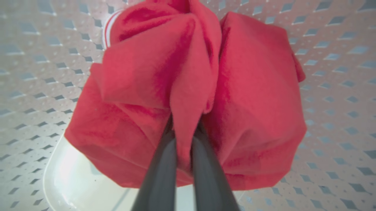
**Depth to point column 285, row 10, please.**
approximately 8.7 cm

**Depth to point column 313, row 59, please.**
approximately 9.8 cm

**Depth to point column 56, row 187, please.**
approximately 13.8 cm

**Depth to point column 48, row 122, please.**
approximately 11.8 cm

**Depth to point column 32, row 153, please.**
approximately 11.5 cm

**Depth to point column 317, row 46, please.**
approximately 9.1 cm

